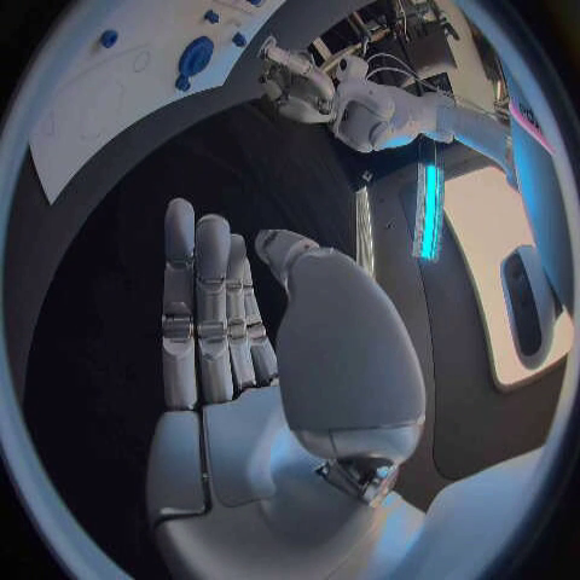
the spot at (148,201) or the spot at (177,184) farther away: The spot at (177,184).
the spot at (169,172) distance to camera: 10.3 inches.
the spot at (156,164) camera distance: 9.5 inches.
the spot at (154,179) camera range: 9.4 inches.
distance camera to the spot at (172,162): 10.5 inches.
depth to the spot at (167,184): 10.2 inches.
